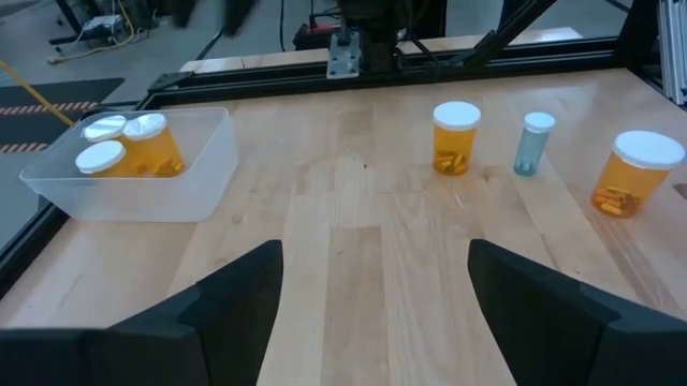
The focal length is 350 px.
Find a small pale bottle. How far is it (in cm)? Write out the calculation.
Location: (540, 122)
Edge pixels: (521, 175), (542, 113)
Size in the image = √((542 − 521)² + (175 − 113)²) = 65 px
Actual size ≈ 6.5 cm
Depth = focal length × actual size ÷ size in the image = 350 × 6.5 ÷ 65 = 35.0 cm
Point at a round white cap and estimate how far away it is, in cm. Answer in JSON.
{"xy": [103, 153], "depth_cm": 34.7}
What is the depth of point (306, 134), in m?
0.458
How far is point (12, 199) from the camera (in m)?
1.804
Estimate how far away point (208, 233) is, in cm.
34.6
